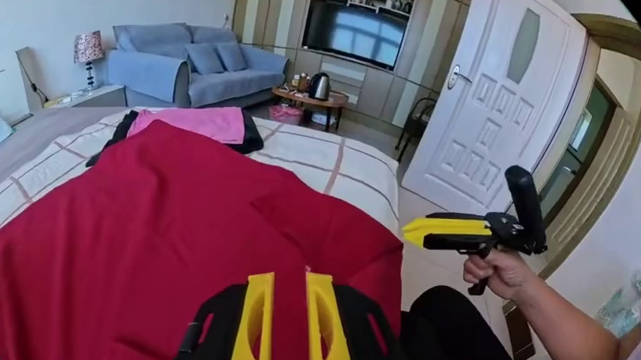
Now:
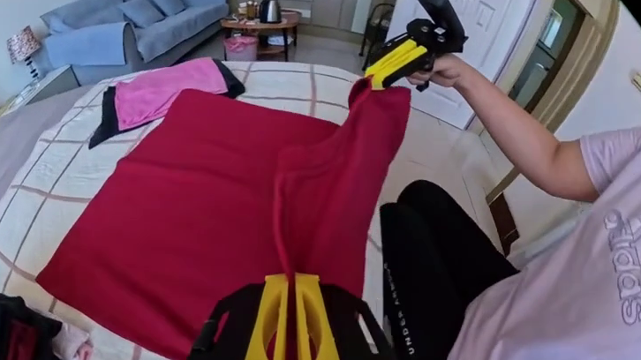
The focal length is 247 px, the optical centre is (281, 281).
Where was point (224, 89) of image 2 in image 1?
[239, 140]
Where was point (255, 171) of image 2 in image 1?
[234, 240]
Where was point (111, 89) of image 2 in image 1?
[133, 114]
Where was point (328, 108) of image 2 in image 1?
[350, 184]
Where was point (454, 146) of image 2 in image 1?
hidden
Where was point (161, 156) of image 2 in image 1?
[139, 195]
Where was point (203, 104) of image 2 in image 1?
[209, 150]
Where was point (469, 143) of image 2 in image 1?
hidden
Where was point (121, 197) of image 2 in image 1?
[79, 228]
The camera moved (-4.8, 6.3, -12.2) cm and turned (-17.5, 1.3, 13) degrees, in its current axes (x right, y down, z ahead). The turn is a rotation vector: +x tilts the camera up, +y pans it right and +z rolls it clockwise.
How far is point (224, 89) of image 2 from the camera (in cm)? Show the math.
Same point in image 1: (239, 140)
Lens distortion: too large to triangulate
Estimated depth ≈ 51.9 cm
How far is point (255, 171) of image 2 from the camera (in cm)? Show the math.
Same point in image 1: (234, 240)
Lens distortion: small
With the camera's turn undone = (234, 240) rotated by (17.5, -1.3, -13) degrees = (205, 170)
Parallax in x = 205 − 255 = -50 px
Pixels from centre = 205 − 281 = -76 px
Depth = (focal length × move right − pixels from centre × move ahead) / parallax = (247 × (-4.8) − (-76) × (-12.2)) / (-50) = (-1185.6 − 927.2) / (-50) = -2112.8 / (-50) = 42.3 cm
